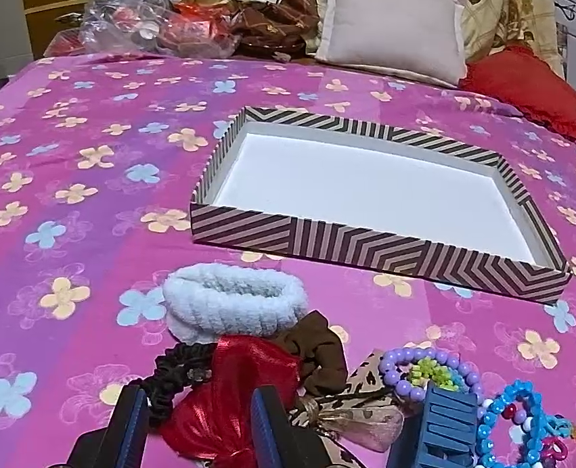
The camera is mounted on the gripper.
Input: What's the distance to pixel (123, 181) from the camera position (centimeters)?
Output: It's roughly 39.9 cm from the lens.
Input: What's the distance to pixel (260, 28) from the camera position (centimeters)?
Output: It's roughly 96.1 cm from the lens.
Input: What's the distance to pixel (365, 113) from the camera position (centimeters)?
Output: It's roughly 59.0 cm from the lens.
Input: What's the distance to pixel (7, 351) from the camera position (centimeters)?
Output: It's roughly 22.5 cm from the lens.
